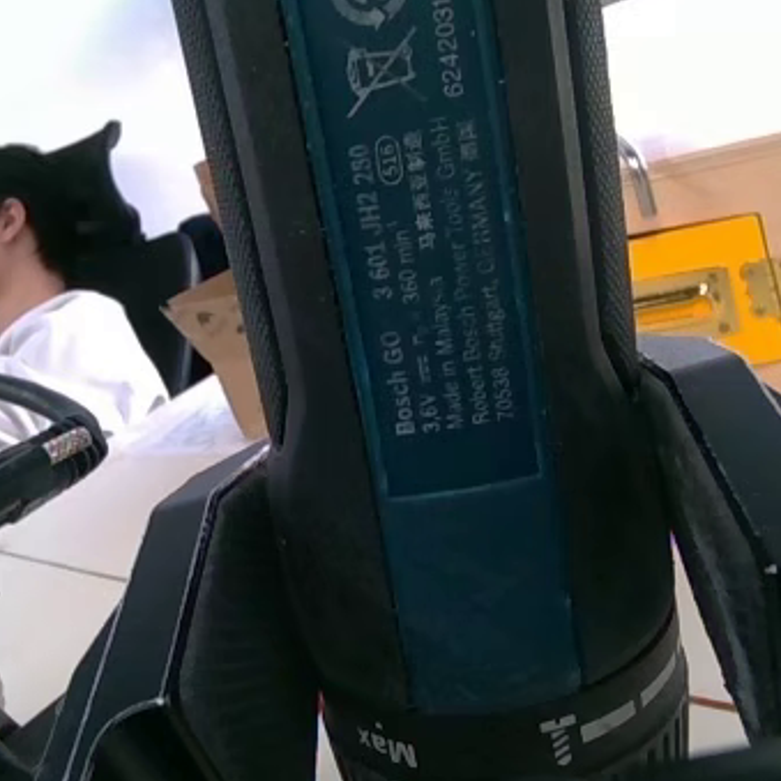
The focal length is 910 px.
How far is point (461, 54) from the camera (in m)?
0.07
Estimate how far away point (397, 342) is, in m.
0.07
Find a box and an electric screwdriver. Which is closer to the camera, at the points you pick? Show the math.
Box: pixel (208, 312), depth ≈ 69.8 cm
Electric screwdriver: pixel (392, 47), depth ≈ 6.5 cm
Compare the depths: 6.5 < 69.8
Closer to the camera: electric screwdriver
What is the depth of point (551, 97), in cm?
6.7
